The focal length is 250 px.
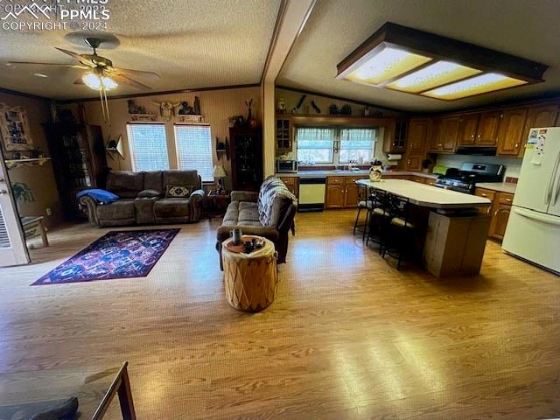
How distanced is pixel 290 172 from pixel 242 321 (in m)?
3.77

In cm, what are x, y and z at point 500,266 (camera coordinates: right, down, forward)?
(285, 73, 317)

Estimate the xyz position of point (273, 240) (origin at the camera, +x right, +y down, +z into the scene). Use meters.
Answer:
(-0.07, 0.34, 2.73)

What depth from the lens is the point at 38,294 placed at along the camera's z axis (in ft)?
8.45

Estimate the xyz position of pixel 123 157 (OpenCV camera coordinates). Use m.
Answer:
(-3.35, -1.12, 5.27)

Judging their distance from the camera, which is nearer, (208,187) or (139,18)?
(139,18)

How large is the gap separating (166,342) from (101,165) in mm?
4618

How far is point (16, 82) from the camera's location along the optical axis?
3.72 m

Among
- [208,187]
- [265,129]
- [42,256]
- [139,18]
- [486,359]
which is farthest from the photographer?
[208,187]

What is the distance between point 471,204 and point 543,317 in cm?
118

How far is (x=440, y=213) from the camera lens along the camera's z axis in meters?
2.84

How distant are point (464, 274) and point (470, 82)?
247cm

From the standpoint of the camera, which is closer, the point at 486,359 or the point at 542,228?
the point at 486,359

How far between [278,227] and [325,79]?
10.0 feet

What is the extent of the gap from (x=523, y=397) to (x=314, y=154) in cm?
514

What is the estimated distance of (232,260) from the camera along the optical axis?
220 centimetres

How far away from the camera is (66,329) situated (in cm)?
210

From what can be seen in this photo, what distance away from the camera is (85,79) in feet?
8.38

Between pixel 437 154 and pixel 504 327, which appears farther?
pixel 437 154

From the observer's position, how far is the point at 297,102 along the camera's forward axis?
5.53 meters

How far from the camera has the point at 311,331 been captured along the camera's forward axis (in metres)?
2.09

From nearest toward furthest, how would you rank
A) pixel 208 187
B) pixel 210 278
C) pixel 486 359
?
1. pixel 486 359
2. pixel 210 278
3. pixel 208 187

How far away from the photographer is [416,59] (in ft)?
8.63
